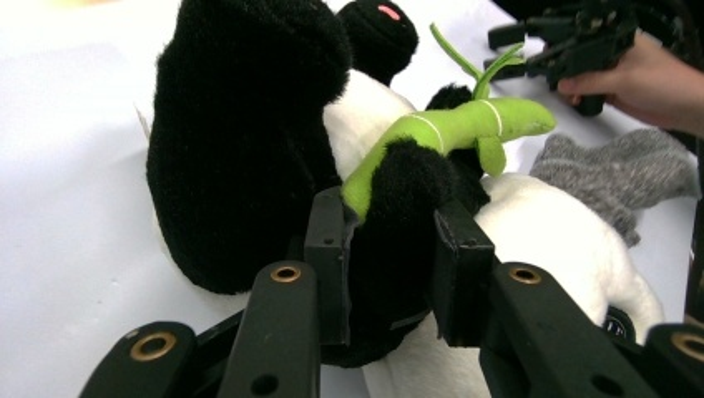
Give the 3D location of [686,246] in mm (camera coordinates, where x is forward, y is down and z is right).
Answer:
(358, 47, 335)

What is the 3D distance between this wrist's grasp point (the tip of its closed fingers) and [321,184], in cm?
2.5

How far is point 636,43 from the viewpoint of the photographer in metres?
0.349

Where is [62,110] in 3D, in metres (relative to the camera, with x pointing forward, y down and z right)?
(0.215, -0.054, -0.175)

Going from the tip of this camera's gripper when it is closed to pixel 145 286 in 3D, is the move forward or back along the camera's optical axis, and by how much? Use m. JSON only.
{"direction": "forward", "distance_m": 0.068}

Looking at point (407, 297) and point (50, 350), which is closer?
point (407, 297)

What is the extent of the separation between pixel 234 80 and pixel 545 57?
1.150 feet

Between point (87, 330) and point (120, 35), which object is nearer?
point (87, 330)

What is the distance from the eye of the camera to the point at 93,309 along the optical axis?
0.170 meters

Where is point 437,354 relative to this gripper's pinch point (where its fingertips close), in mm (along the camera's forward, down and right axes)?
(10, 46, 20)

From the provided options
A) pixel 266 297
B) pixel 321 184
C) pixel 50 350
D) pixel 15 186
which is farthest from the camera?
pixel 15 186

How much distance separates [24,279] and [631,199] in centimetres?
37.1

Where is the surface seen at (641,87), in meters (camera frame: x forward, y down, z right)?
(0.357, -0.112, 0.289)

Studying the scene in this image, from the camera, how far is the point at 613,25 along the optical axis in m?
0.336

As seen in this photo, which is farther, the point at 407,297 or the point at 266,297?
the point at 407,297

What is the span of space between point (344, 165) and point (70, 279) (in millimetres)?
148

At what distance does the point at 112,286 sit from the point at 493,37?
0.445 meters

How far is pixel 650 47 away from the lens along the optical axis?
1.146ft

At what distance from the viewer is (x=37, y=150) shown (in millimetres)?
199

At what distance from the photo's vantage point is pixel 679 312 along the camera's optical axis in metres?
0.306

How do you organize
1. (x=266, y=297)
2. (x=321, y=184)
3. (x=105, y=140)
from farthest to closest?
(x=105, y=140) → (x=321, y=184) → (x=266, y=297)

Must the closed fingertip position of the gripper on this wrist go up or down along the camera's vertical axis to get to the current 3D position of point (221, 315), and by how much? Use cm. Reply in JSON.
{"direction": "down", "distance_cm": 5.3}

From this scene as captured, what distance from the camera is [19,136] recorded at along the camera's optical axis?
19.9 cm

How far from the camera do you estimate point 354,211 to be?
0.315ft

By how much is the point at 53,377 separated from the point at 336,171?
151 mm

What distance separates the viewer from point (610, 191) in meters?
0.247

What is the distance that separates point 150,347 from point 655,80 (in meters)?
0.464
